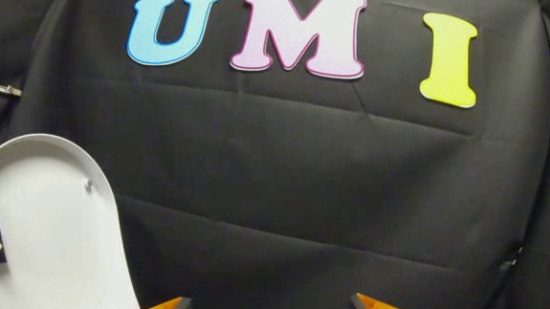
- Which sits closer to the camera, the point at (130, 162) or the point at (433, 194), in this frame? Use a full sentence.
- Comparing the point at (130, 162) with the point at (433, 194), the nearer to the camera is the point at (433, 194).
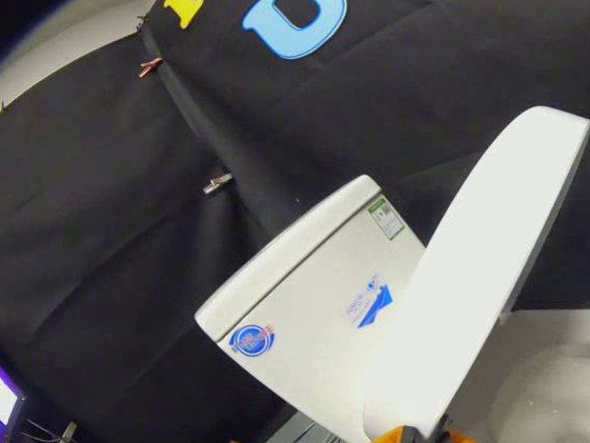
- Which sits closer to the camera, the tank at (317, 308) or the point at (158, 369), in this frame? Use a full sentence.
- Comparing the tank at (317, 308) with the point at (158, 369), the nearer to the camera is the tank at (317, 308).
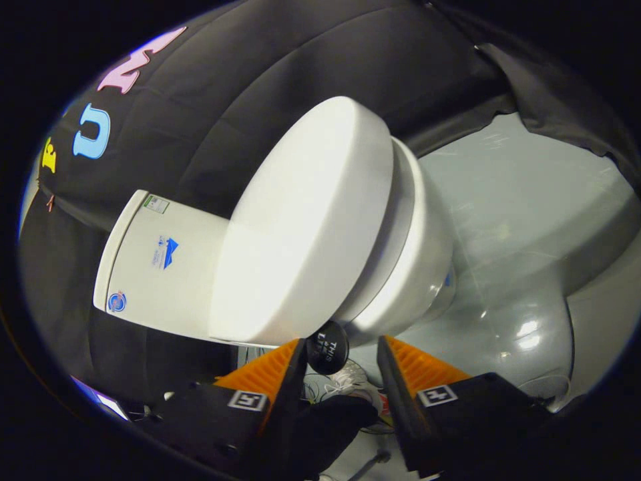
- Which sits closer to the camera, the point at (516, 266) or the tank at (158, 267), in this frame? Use a full sentence.
- Comparing the point at (516, 266) with the tank at (158, 267), the nearer to the camera is the point at (516, 266).
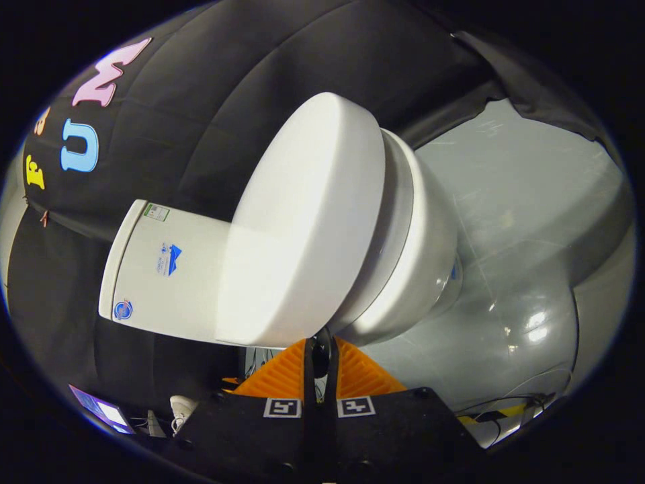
- Which sits closer to the camera, the point at (506, 277) or the point at (418, 114), in this frame? Use a full sentence.
- Comparing the point at (506, 277) with the point at (418, 114), the nearer to the camera is the point at (506, 277).
